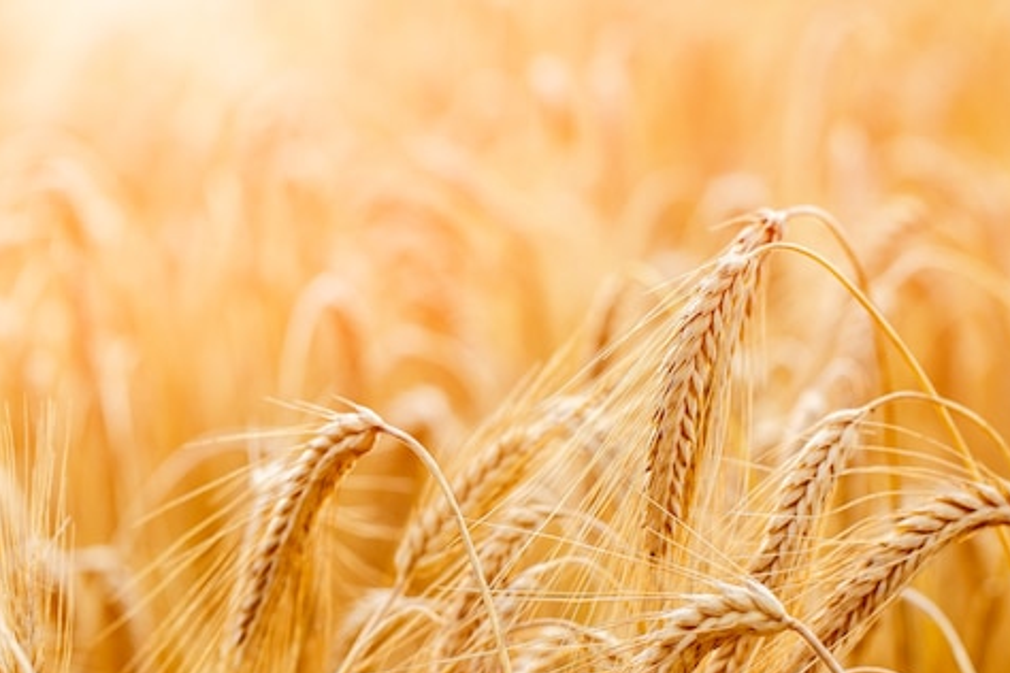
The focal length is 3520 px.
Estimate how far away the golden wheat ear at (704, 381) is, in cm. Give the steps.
Edges: (763, 212), (648, 555)
Actual size ≈ 8.6 cm
Size in the image = √((763 - 648)² + (555 - 212)²) = 362 px
Distance = focal length · actual size / size in the image = 3520 · 8.6 / 362 = 83.6 cm
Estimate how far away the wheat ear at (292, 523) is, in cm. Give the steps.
Edges: (375, 418), (226, 658)
Actual size ≈ 6.8 cm
Size in the image = √((375 - 226)² + (658 - 418)²) = 282 px
Distance = focal length · actual size / size in the image = 3520 · 6.8 / 282 = 84.9 cm
